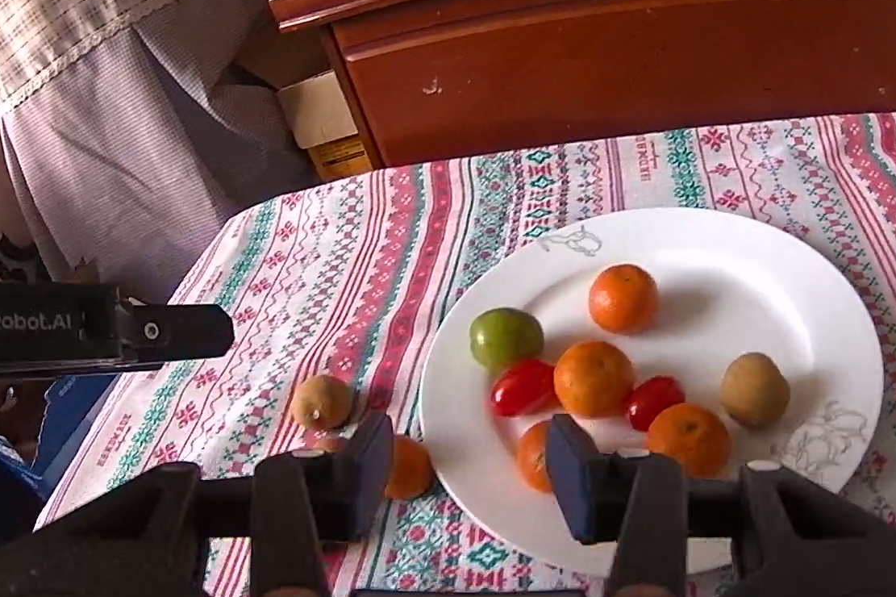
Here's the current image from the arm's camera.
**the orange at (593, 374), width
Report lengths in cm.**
3.3cm.

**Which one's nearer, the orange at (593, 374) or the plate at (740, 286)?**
The orange.

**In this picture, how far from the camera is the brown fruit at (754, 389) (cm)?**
20.6cm.

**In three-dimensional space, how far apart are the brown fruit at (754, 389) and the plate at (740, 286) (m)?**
0.085m.

